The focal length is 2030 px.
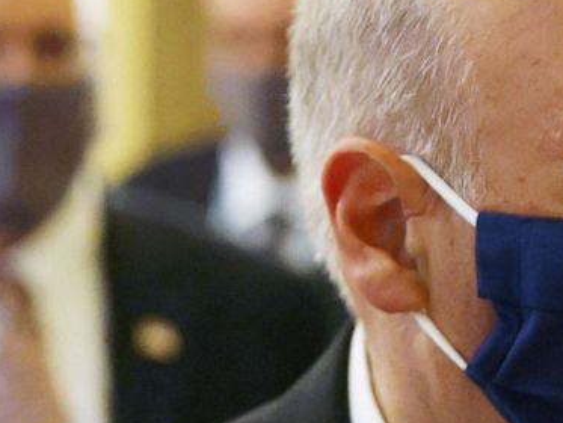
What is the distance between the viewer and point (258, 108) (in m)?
4.98

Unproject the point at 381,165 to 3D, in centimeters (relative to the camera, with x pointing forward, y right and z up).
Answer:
(187, 9, 4)

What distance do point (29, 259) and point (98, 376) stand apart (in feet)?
0.74

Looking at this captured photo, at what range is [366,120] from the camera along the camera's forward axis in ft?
6.31

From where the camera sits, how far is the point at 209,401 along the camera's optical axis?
3.26 metres

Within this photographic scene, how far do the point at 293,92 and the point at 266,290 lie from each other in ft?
4.37

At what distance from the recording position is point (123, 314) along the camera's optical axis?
3.32 metres

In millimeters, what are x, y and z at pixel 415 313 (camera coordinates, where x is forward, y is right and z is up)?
(1867, 124, -94)

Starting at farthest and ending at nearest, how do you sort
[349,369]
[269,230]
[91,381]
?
[269,230], [91,381], [349,369]

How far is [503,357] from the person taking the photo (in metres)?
1.77

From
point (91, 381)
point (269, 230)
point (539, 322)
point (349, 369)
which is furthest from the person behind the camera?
point (269, 230)

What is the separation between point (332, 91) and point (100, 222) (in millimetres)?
1504

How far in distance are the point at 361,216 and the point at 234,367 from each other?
144cm

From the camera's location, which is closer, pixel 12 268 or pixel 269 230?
pixel 12 268

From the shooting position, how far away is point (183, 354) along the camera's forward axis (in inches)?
129

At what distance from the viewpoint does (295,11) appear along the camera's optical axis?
2150 millimetres

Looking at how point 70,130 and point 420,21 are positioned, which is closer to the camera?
point 420,21

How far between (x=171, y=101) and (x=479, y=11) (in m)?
6.57

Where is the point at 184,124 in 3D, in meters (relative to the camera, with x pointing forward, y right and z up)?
(8.40, -0.40, 0.35)

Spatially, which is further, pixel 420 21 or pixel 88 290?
pixel 88 290

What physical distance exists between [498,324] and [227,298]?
1.61 m

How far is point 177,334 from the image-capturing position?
3.30 metres

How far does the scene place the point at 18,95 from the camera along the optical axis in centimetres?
345
